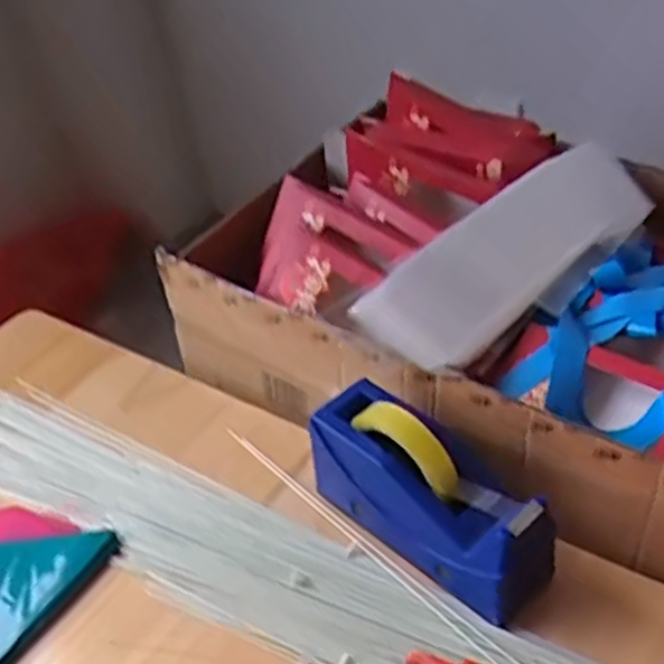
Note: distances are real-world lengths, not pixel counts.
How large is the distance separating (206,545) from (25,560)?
143mm

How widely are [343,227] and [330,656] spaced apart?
39.8 cm

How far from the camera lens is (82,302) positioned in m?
1.872

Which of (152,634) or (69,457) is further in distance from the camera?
(69,457)

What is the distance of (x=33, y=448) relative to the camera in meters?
0.777

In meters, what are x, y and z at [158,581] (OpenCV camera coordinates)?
(-0.137, 0.199, 0.645)

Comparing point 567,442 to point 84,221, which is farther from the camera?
point 84,221

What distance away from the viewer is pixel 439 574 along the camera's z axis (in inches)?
23.63

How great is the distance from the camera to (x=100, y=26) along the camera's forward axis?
2.119 m

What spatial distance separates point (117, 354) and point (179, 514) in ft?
0.746

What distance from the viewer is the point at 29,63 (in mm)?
1671

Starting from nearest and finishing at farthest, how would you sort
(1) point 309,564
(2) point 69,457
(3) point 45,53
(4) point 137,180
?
(1) point 309,564 → (2) point 69,457 → (3) point 45,53 → (4) point 137,180

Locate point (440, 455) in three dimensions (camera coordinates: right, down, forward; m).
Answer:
(0.080, 0.090, 0.586)

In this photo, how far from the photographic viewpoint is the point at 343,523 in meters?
0.671

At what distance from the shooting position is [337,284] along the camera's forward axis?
75.4 centimetres

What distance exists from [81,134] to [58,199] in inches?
5.57

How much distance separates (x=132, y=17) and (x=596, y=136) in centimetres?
148.3

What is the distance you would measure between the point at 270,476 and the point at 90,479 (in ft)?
0.528

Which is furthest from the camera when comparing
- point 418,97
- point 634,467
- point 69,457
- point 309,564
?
point 418,97

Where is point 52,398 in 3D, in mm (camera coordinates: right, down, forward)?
(-274, 67, 828)

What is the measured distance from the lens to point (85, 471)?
746mm

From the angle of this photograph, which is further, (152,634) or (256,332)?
(256,332)

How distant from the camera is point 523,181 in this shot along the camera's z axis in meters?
0.823
